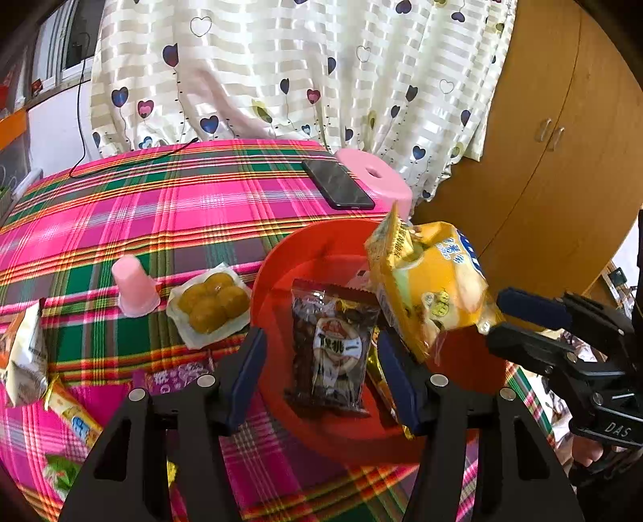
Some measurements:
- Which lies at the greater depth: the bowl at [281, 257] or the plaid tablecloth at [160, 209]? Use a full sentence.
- Of the bowl at [281, 257] and the plaid tablecloth at [160, 209], the one sitting further away is the plaid tablecloth.
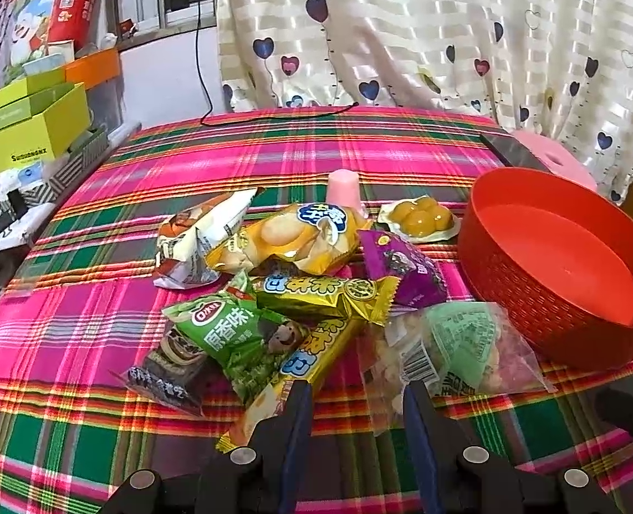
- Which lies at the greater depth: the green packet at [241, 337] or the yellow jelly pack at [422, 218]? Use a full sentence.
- Of the green packet at [241, 337] and the yellow jelly pack at [422, 218], the one sitting further away is the yellow jelly pack.
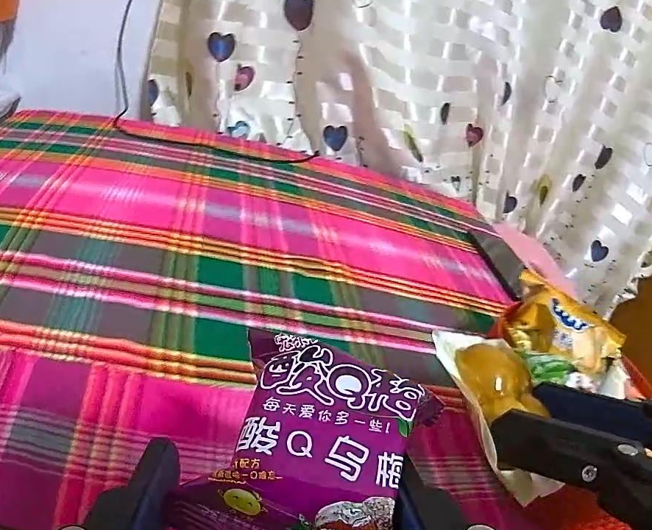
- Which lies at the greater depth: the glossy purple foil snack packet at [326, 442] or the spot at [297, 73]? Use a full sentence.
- Of the glossy purple foil snack packet at [326, 442] and the spot at [297, 73], the one sitting further away is the spot at [297, 73].
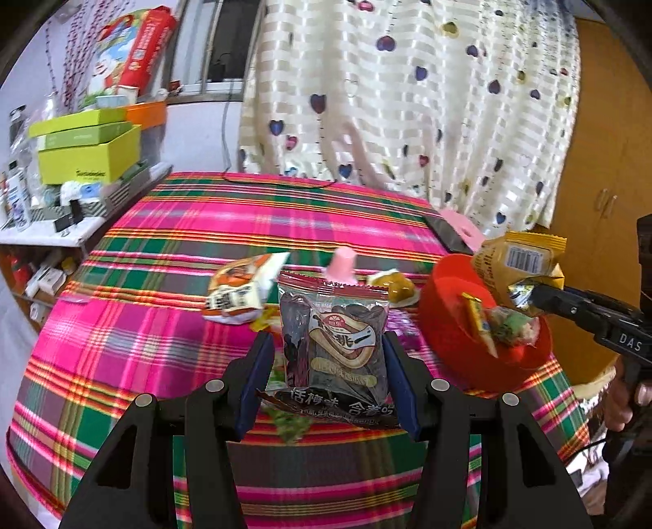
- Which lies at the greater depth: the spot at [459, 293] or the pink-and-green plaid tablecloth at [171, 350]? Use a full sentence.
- Of the spot at [459, 293] and the pink-and-green plaid tablecloth at [171, 350], the one sitting further away is the spot at [459, 293].
